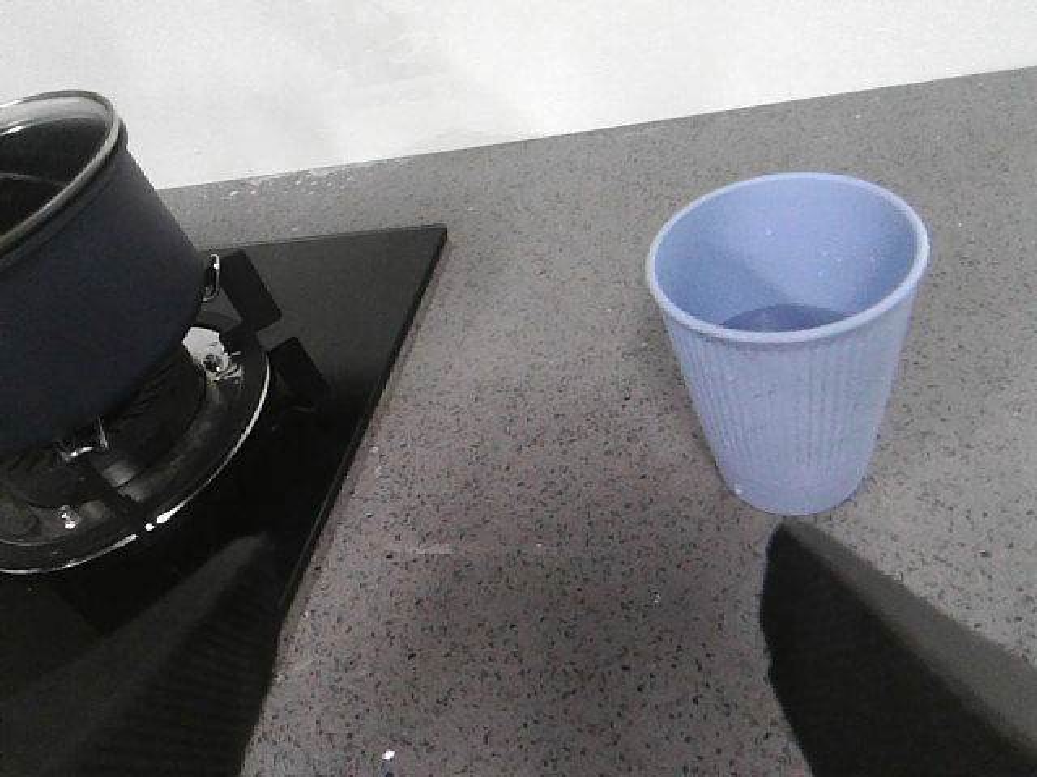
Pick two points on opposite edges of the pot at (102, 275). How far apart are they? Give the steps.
Actual size: about 14.3 cm
Opposite edges: (103, 99), (103, 413)
Size in pixels = 413 - 99 = 314 px
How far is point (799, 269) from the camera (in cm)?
28.6
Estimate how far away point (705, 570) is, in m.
0.292
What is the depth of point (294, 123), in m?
0.585
